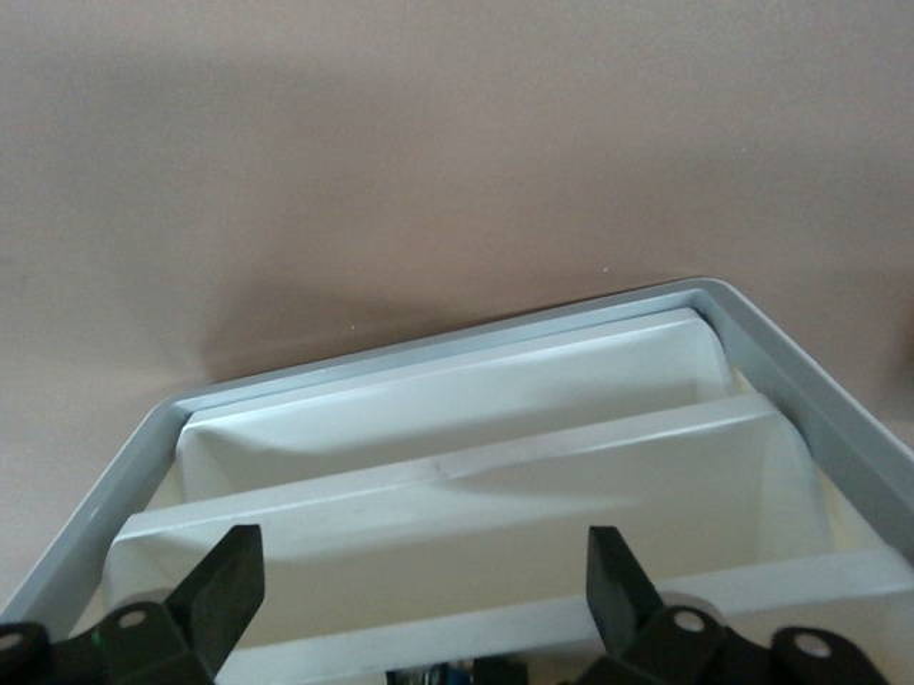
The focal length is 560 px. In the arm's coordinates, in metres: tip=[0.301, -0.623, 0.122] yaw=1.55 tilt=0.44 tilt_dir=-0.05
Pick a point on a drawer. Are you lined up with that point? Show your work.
Drawer: pixel (471, 471)
Spot straight below the gripper: (433, 469)
Gap right in the image ~ 0.014 m
Gap up in the image ~ 0.001 m
Image right, in the arm's axes = (cos(yaw), sin(yaw)) = (cos(1.55), sin(1.55)) = (0.021, 1.000)
Image up, in the arm's axes = (-sin(yaw), cos(yaw)) = (-1.000, 0.021)
Move = gap right * image right + gap up * image up = 0.014 * (0.021, 1.000) + 0.001 * (-1.000, 0.021) = (-0.001, 0.014) m
Target = tip + move = (0.301, -0.623) + (-0.001, 0.014) = (0.300, -0.609) m
Distance to move = sqrt((-0.001)**2 + 0.014**2) = 0.014 m
Lined up (within 0.02 m)? 0.014 < 0.02, so yes
